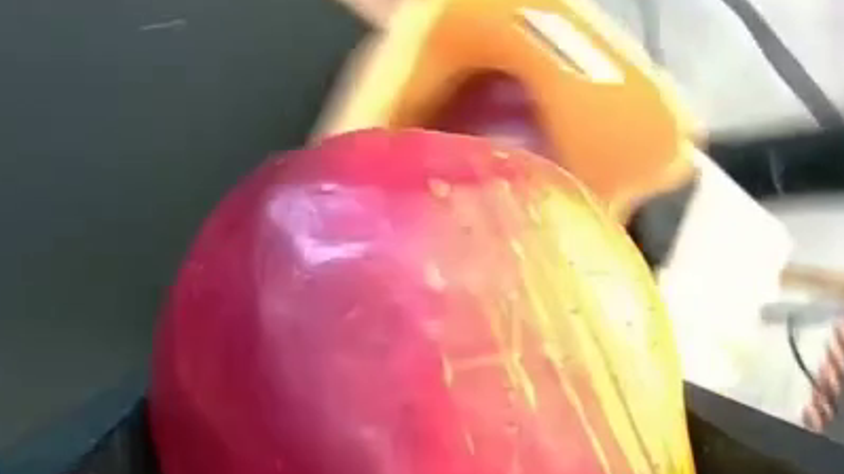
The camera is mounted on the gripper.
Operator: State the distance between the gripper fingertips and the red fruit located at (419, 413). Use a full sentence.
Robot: The gap from the gripper tips to the red fruit located at (419, 413) is around 3.9 centimetres.
